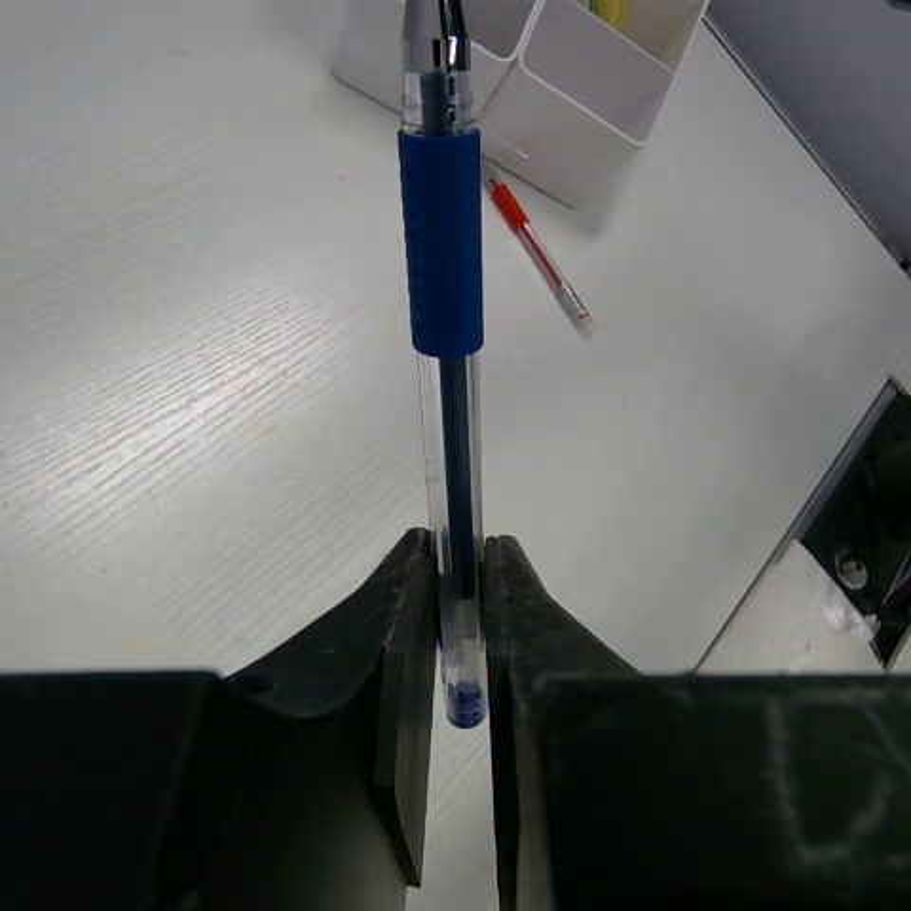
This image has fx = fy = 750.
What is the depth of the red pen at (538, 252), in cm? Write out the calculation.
Real size ≈ 12.1 cm
Endpoints: (488, 176), (592, 333)
Size in the image = √((592 - 488)² + (333 - 176)²) = 188 px
Distance = focal length · real size / size in the image = 750 · 12.1 / 188 = 48.3 cm
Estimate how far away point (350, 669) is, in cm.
8.0
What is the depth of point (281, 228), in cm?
39.7
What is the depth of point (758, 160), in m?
0.625
